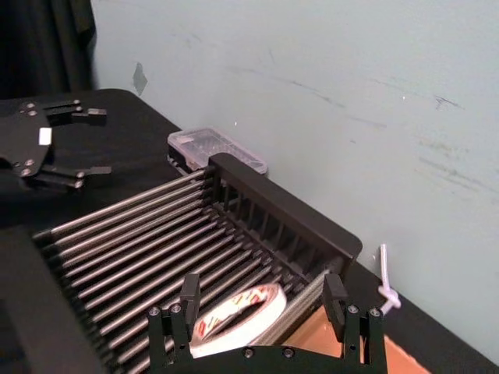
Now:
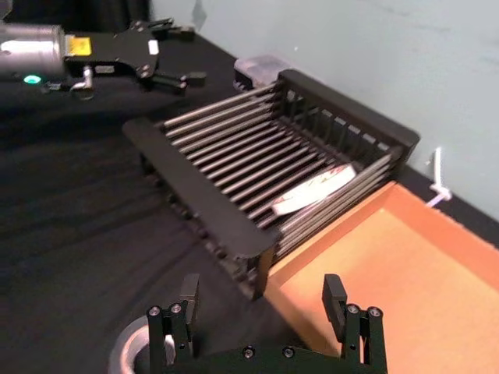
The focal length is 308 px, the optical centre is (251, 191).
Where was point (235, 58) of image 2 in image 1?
[174, 129]
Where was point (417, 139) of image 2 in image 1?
[359, 248]
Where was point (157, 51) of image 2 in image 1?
[49, 141]
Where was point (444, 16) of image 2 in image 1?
[379, 112]
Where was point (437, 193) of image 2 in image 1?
[386, 299]
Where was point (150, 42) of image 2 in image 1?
[42, 130]
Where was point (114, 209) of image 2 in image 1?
out of view
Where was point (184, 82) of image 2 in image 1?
[81, 180]
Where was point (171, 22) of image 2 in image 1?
[77, 103]
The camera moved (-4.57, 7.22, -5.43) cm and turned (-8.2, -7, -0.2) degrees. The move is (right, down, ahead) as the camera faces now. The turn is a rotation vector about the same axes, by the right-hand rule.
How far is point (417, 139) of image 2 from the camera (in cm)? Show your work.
Match in image 1: (359, 248)
Lens distortion: small
Corrected for the turn = (359, 248) rotated by (8.2, 7, 0.2) degrees = (401, 205)
Parallax in y = 205 − 139 = 66 px
Pixels from centre = 205 − 191 = 14 px
Depth = (focal length × move down − pixels from centre × move ahead) ÷ parallax = (308 × 7.22 − 14 × (-5.43)) ÷ 66 = (2223.76 − (-76.02)) ÷ 66 = 2299.78 ÷ 66 = 34.8 cm
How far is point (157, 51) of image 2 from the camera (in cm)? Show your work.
Match in image 1: (49, 141)
Lens distortion: small
Corrected for the turn = (49, 141) rotated by (8.2, 7, 0.2) degrees = (94, 99)
Parallax in x = 94 − 157 = -63 px
Pixels from centre = 94 − 251 = -157 px
Depth = (focal length × move right − pixels from centre × move ahead) ÷ parallax = (308 × (-4.57) − (-157) × (-5.43)) ÷ (-63) = (-1407.56 − 852.51) ÷ (-63) = -2260.07 ÷ (-63) = 35.9 cm
